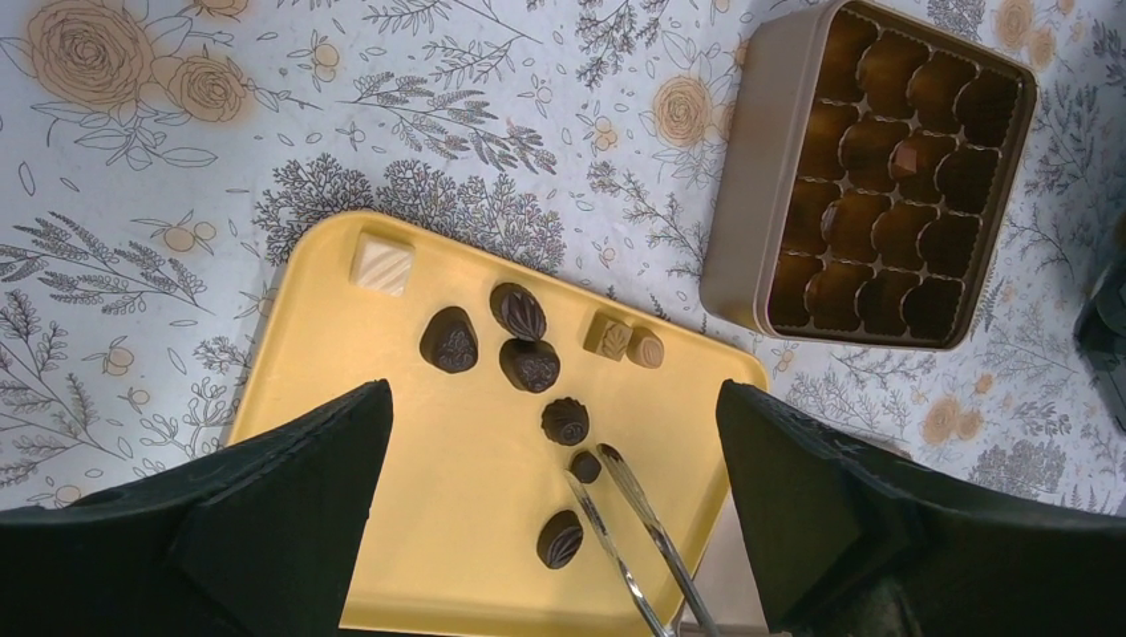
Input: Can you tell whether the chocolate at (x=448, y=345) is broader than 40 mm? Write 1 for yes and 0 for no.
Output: 0
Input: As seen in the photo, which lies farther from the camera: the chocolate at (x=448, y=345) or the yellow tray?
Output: the yellow tray
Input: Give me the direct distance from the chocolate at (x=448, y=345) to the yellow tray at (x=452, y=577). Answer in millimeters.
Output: Straight line: 152 mm.
